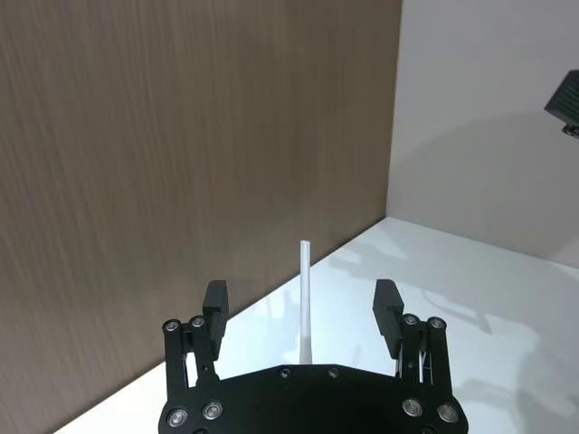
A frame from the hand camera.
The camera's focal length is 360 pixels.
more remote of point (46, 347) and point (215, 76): Point (215, 76)
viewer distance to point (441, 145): 0.645 meters
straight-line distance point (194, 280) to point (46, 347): 0.156 meters
